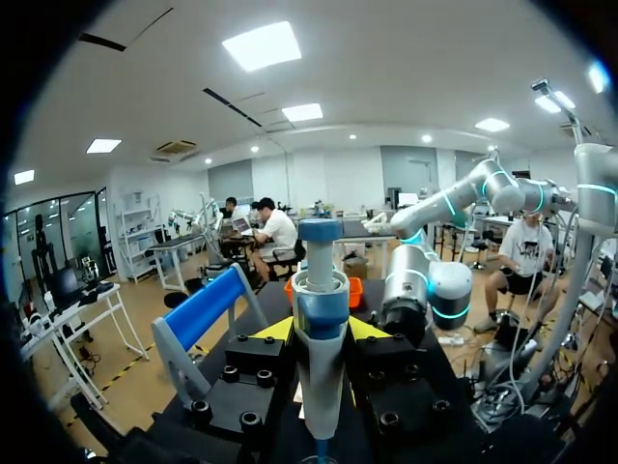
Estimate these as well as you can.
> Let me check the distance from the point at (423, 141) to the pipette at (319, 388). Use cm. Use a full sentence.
distance from the point at (423, 141) to the pipette at (319, 388) is roughly 572.4 centimetres
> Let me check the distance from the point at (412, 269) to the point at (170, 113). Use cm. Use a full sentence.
distance from the point at (412, 269) to the point at (170, 113) is roughly 318.3 centimetres
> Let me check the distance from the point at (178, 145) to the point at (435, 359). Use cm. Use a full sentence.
distance from the point at (178, 145) to the point at (435, 359) is roughly 461.7 centimetres
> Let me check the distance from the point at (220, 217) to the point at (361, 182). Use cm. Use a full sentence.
distance from the point at (220, 217) to the point at (361, 182) is roughly 374.5 centimetres
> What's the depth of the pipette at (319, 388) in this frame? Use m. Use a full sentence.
The distance between the lens and the pipette at (319, 388) is 0.085 metres.
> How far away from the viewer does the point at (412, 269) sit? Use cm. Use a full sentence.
The depth of the point at (412, 269) is 40.5 centimetres.
